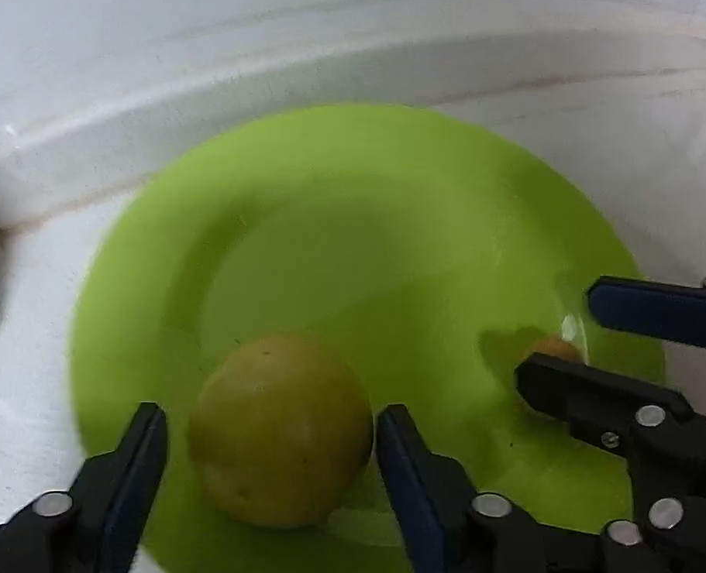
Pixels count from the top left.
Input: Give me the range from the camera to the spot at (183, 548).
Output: 11.0 cm
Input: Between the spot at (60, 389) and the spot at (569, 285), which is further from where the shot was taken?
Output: The spot at (569, 285)
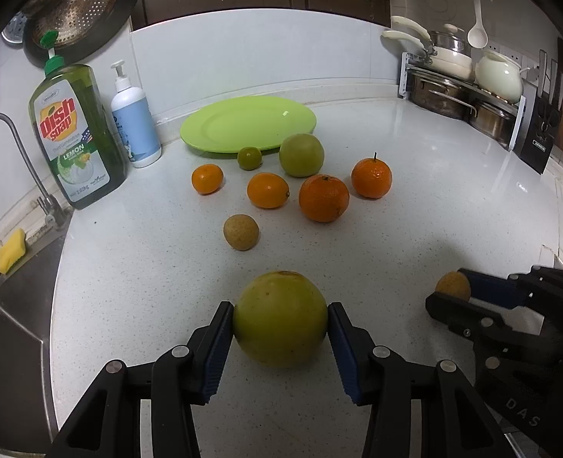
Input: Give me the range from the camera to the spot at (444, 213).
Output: 19.9 cm
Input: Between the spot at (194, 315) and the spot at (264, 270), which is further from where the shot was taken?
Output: The spot at (264, 270)
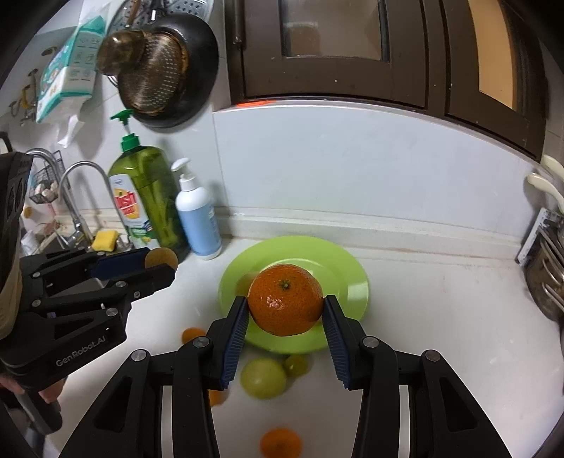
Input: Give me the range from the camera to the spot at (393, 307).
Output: 28.5 cm
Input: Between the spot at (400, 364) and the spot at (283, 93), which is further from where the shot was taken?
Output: The spot at (283, 93)
